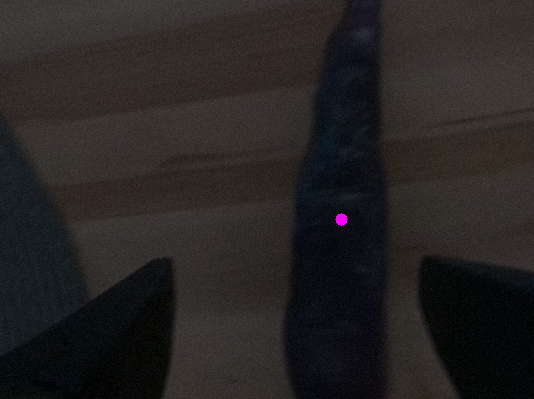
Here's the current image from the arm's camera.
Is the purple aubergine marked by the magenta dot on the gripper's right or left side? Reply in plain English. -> Easy: right.
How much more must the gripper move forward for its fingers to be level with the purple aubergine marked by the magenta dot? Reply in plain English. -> 0.069 m more.
